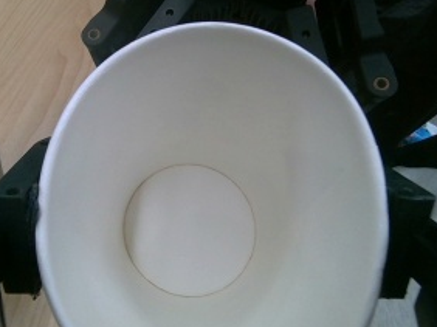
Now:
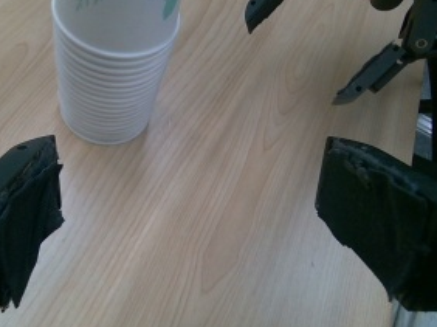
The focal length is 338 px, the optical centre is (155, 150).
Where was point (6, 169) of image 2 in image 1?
on the gripper
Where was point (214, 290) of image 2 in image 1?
out of view
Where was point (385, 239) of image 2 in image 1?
on the gripper
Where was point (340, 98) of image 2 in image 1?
moved
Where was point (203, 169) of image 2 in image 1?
hidden
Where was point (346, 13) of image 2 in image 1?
hidden
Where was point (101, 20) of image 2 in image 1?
out of view
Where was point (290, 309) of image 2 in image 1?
out of view
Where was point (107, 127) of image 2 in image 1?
out of view
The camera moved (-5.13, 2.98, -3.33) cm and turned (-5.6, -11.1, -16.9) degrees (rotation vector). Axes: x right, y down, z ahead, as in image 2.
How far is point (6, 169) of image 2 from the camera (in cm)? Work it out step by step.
Match in image 1: it moves with the camera, so can't triangulate
Depth ≈ 7.7 cm
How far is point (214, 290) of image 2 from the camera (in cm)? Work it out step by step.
Match in image 1: out of view, so can't triangulate
Depth ≈ 22.0 cm
